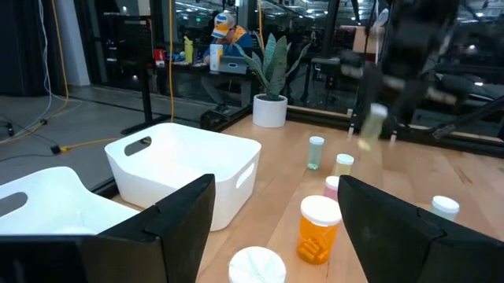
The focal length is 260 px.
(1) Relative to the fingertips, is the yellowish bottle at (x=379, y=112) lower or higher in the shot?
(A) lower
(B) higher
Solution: (B)
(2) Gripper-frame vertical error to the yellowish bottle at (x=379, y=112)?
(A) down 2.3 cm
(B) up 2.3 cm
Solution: (A)
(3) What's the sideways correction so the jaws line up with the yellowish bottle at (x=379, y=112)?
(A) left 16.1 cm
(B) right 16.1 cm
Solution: (B)
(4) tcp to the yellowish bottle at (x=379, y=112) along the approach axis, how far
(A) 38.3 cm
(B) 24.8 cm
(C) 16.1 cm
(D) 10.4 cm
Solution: (B)
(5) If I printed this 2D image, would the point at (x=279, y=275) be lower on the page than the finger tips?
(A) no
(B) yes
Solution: (B)
